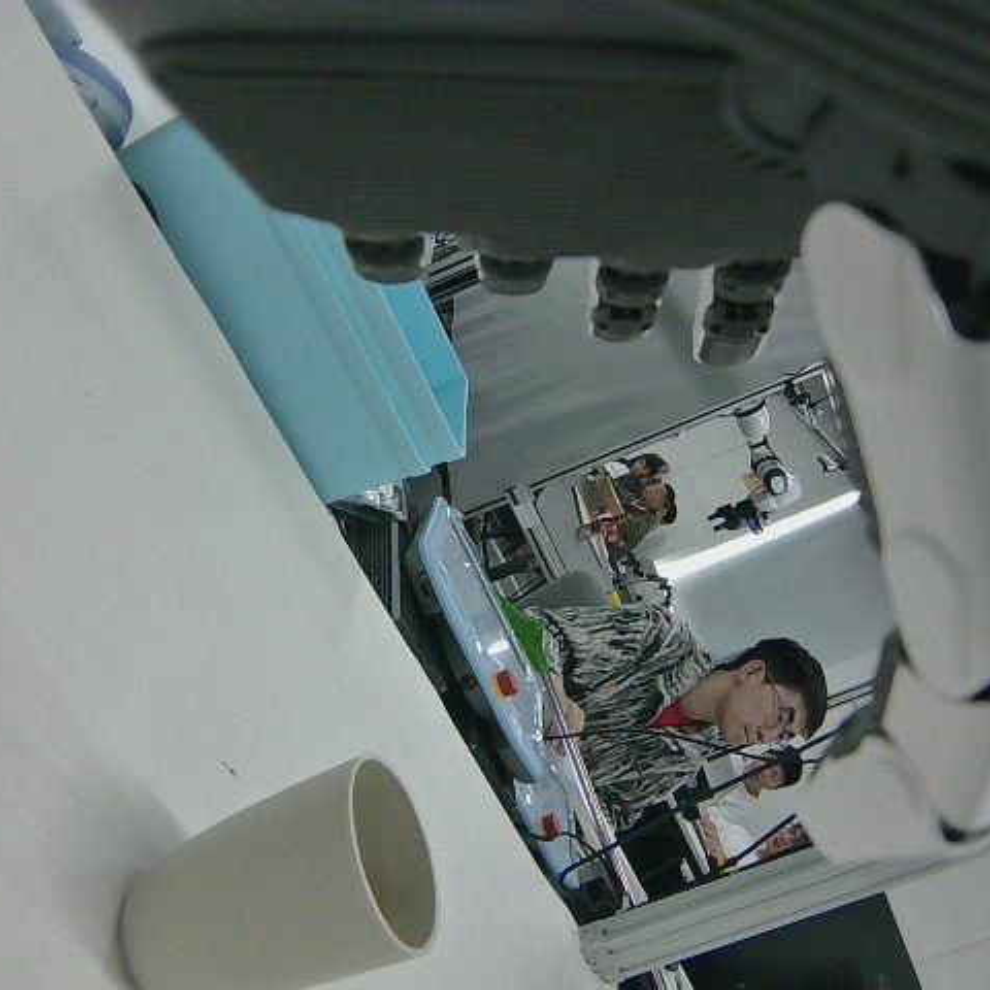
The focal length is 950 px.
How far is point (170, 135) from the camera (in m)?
0.66
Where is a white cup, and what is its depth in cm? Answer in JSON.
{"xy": [304, 892], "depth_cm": 33.9}
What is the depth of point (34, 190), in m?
0.52
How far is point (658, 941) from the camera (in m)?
0.99
